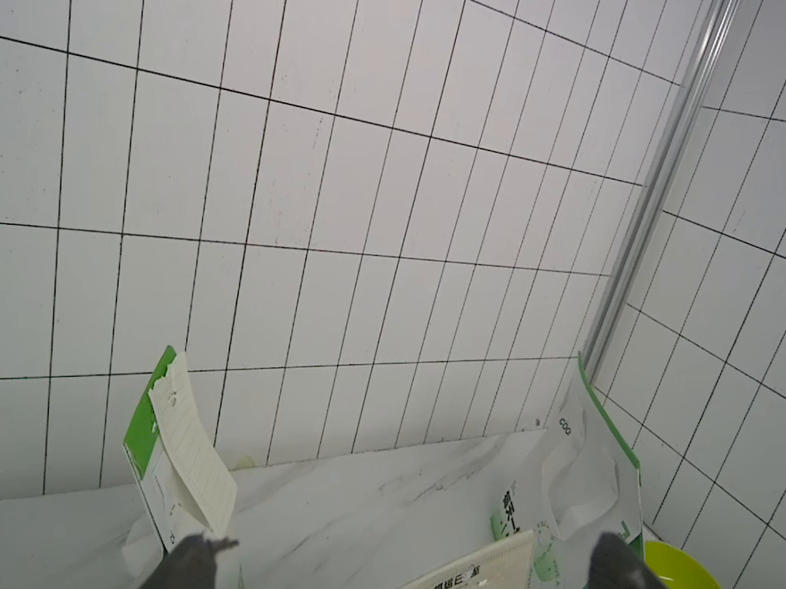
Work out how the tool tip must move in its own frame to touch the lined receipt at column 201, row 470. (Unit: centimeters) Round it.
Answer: left 15cm; down 25cm; forward 25cm
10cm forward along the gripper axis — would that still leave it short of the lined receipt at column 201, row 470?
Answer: yes
